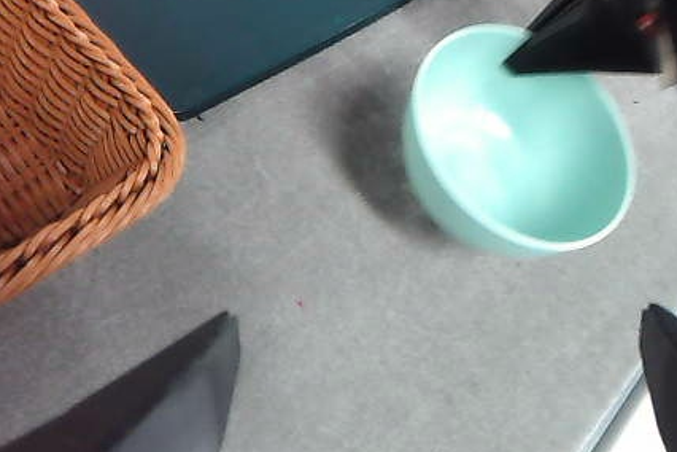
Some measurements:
Depth estimate for the bowl @ 517,145, please. (in metres) Leave out the unit. Answer: 0.415
The basket @ 65,139 is how far from the camera, in metres? Leave out the unit. Answer: 0.322
which way to nudge the arm for the bowl @ 517,145, left or right Answer: right
Would you say the basket @ 65,139 is left or right of the gripper? Answer: left
